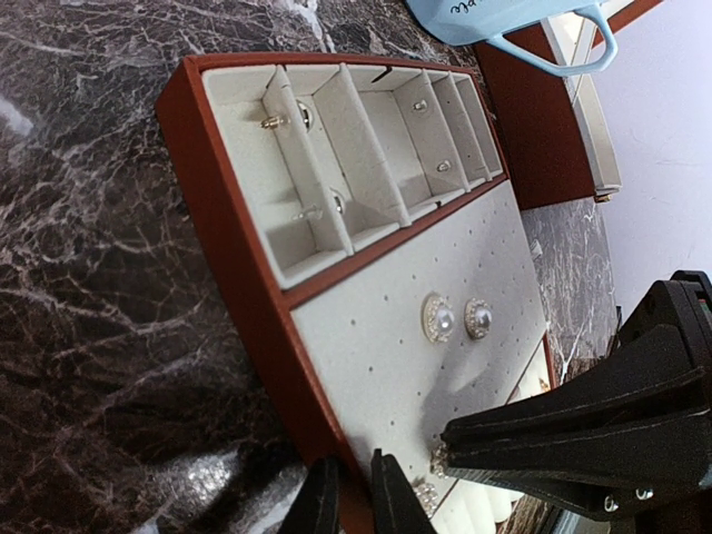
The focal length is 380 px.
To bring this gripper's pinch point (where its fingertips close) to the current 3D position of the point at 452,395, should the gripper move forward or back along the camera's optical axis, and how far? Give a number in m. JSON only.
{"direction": "forward", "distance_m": 0.031}

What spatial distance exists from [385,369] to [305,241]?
4.2 centimetres

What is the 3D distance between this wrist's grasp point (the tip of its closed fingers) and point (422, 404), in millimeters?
31

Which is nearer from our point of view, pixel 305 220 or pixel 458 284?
pixel 305 220

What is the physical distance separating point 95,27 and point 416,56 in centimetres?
16.0

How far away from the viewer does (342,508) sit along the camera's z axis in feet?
0.32

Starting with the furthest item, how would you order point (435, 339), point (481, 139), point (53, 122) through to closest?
point (481, 139)
point (435, 339)
point (53, 122)

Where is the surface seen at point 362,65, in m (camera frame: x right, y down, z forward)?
(0.005, -0.066, 0.112)

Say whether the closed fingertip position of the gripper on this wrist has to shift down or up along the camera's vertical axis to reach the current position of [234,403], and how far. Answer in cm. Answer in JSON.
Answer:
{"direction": "up", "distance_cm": 1.8}

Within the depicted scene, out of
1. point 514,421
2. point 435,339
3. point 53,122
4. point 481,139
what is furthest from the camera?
point 481,139

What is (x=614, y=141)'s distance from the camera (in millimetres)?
582

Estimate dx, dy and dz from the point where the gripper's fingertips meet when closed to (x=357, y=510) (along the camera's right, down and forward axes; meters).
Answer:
(0.001, 0.014, 0.000)

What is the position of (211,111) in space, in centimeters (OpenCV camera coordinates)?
(-2.9, -3.4, 7.5)

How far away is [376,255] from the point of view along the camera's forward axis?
0.344 ft

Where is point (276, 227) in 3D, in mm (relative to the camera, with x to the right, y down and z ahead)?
(-19, -11, 104)

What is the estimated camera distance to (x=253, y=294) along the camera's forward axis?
85 mm

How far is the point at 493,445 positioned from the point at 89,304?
0.12 meters

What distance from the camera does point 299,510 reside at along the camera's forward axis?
2.65 inches

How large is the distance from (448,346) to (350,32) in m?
0.14

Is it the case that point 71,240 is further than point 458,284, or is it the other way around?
point 458,284

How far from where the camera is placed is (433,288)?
0.398 ft

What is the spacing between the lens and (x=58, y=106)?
0.07m

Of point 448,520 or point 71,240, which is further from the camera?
point 448,520

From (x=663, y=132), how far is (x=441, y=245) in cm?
71.5

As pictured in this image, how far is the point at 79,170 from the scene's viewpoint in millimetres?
73

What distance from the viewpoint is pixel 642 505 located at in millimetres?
82

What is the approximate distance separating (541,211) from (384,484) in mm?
281
